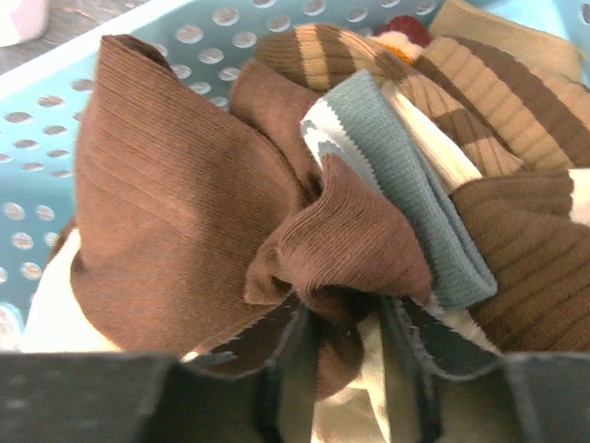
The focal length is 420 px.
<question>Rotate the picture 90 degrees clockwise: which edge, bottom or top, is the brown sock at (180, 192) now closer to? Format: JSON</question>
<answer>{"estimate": "top"}</answer>
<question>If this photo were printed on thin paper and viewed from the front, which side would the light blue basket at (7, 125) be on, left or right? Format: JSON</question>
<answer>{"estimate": "left"}</answer>
